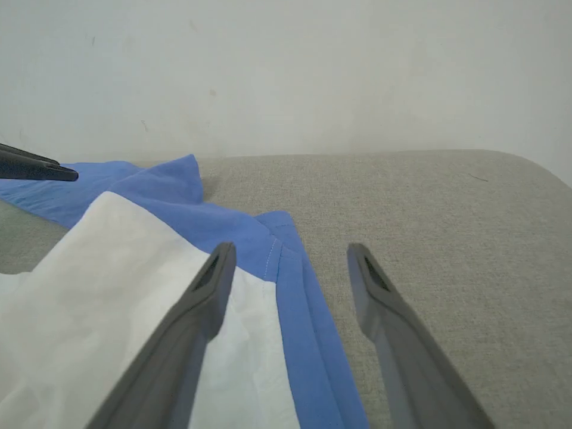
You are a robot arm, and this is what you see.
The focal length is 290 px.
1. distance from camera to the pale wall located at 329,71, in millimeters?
Maybe 429 mm.
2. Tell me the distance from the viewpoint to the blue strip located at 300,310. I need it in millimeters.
188 mm or so.
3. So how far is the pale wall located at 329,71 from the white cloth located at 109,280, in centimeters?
I get 39.1 cm.
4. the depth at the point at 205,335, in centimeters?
It's 8.0 cm away.
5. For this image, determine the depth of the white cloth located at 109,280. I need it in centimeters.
About 18.5 cm from the camera.
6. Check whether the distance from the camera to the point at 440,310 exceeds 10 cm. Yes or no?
yes
